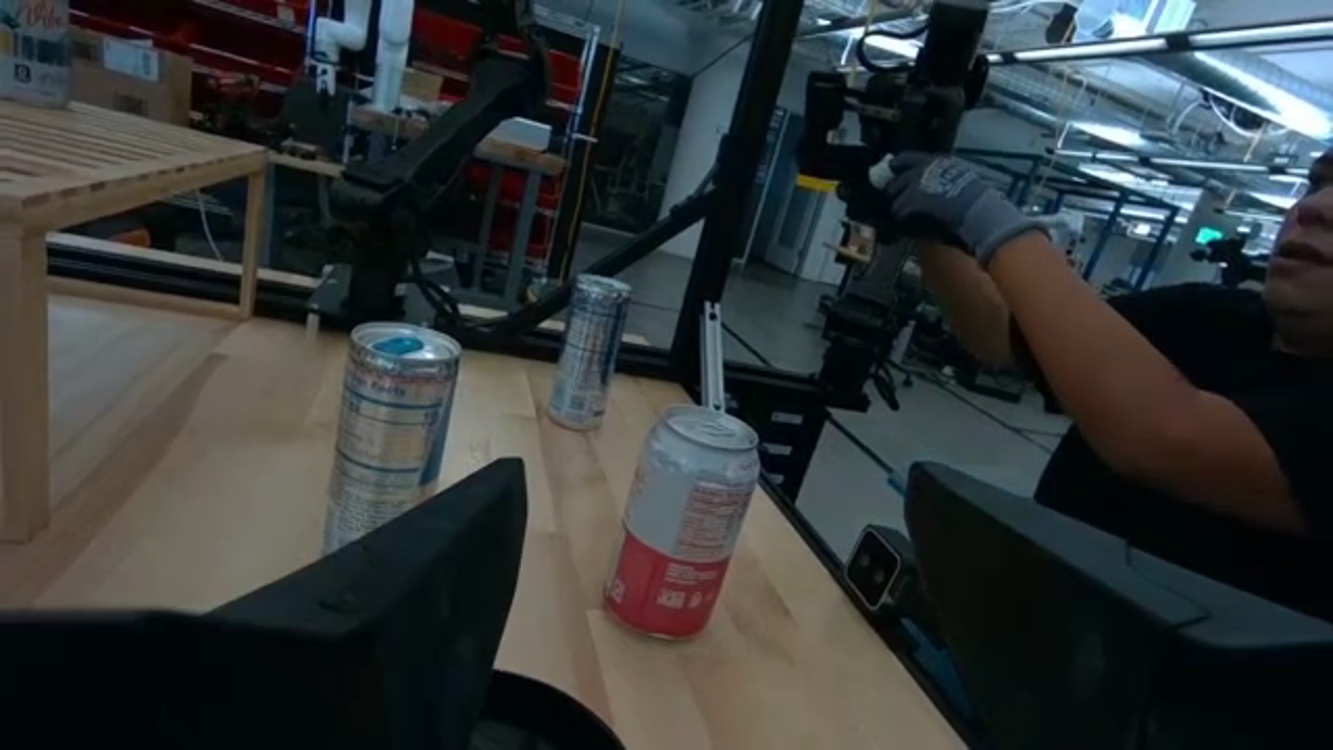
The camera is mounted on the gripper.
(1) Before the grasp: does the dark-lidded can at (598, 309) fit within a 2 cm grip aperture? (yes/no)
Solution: No
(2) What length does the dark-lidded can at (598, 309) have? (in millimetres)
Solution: 142 mm
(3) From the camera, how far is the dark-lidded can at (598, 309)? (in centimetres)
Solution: 60 cm
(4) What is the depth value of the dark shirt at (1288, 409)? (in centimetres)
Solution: 48 cm
